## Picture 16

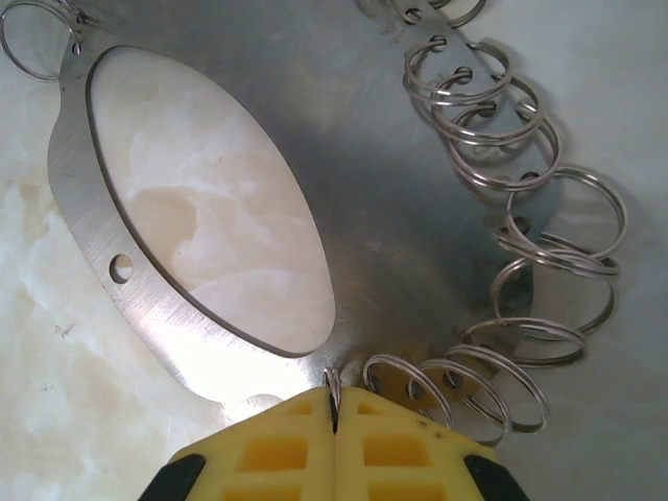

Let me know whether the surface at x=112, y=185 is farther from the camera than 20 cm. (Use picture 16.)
No.
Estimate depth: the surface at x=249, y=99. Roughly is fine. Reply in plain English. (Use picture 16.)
Looking through the camera, the surface at x=249, y=99 is about 11 cm away.
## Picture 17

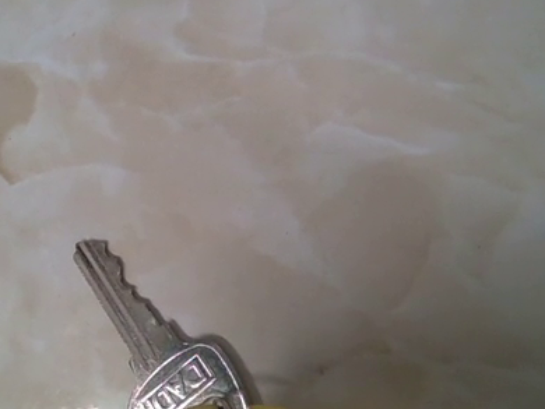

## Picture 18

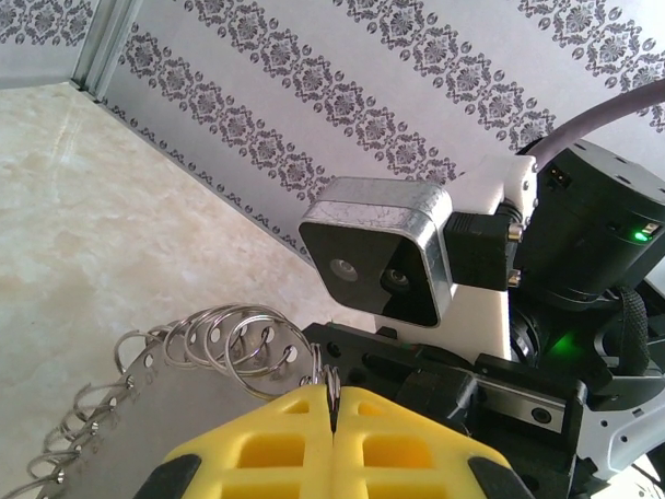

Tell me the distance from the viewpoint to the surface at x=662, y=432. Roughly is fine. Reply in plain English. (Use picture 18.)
The distance between the lens and the surface at x=662, y=432 is 37 cm.
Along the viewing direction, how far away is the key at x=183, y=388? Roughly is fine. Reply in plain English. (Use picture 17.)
The estimated depth of the key at x=183, y=388 from the camera is 11 cm.
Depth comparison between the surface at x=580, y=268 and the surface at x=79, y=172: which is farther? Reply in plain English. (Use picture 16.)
Between the surface at x=580, y=268 and the surface at x=79, y=172, the object deeper in the scene is the surface at x=79, y=172.
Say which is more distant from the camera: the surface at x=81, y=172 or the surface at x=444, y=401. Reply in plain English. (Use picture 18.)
Of the pair the surface at x=81, y=172 and the surface at x=444, y=401, the one farther out is the surface at x=81, y=172.
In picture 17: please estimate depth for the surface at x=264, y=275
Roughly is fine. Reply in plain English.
The camera's distance to the surface at x=264, y=275 comes out to 10 cm.
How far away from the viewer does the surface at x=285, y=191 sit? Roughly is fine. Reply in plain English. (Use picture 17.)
Measured from the camera, the surface at x=285, y=191 is 11 cm away.
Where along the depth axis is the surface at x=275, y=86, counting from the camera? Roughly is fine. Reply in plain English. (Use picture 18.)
The surface at x=275, y=86 has a depth from the camera of 65 cm.
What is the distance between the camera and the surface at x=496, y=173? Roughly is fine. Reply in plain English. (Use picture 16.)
The camera's distance to the surface at x=496, y=173 comes out to 9 cm.
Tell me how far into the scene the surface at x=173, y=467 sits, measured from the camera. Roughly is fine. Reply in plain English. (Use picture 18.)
Looking through the camera, the surface at x=173, y=467 is about 6 cm away.
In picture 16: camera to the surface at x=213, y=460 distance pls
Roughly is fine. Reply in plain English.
The surface at x=213, y=460 is at a depth of 6 cm.
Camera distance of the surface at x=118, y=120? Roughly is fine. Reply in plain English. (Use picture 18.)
Seen from the camera, the surface at x=118, y=120 lies at a depth of 63 cm.
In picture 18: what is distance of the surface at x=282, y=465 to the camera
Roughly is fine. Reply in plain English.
The camera is separated from the surface at x=282, y=465 by 7 cm.
